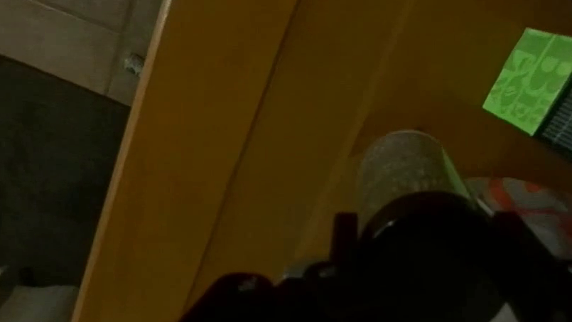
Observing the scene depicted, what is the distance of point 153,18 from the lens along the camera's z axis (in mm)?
1233

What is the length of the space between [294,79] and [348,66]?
4.3cm

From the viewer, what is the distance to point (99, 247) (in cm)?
44.1

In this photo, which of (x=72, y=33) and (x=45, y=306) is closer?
(x=72, y=33)

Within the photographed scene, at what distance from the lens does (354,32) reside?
1.281 feet

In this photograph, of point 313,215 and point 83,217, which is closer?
point 313,215

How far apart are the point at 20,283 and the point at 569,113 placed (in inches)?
57.38

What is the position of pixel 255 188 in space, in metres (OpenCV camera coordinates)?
(-0.024, 0.022, 0.431)

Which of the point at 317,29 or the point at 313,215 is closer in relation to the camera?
the point at 317,29

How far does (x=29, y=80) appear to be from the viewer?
1.27 metres

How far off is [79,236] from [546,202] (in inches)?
50.73

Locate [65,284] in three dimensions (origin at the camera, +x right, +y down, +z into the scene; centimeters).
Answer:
(-59.9, 33.9, 147.3)

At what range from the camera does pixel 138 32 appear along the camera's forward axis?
1244 mm

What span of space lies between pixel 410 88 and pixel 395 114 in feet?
0.08

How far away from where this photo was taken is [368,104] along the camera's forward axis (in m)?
0.41

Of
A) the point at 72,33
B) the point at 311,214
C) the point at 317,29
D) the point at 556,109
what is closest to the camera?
the point at 556,109

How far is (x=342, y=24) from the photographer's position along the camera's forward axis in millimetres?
388

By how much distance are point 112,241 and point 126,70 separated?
90.9 cm

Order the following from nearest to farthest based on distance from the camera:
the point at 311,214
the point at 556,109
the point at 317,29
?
the point at 556,109
the point at 317,29
the point at 311,214

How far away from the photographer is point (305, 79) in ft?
1.32

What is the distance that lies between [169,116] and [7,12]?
1011 millimetres

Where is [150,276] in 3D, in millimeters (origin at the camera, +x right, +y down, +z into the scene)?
(-114, 99, 454)

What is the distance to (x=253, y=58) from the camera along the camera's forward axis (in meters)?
0.39
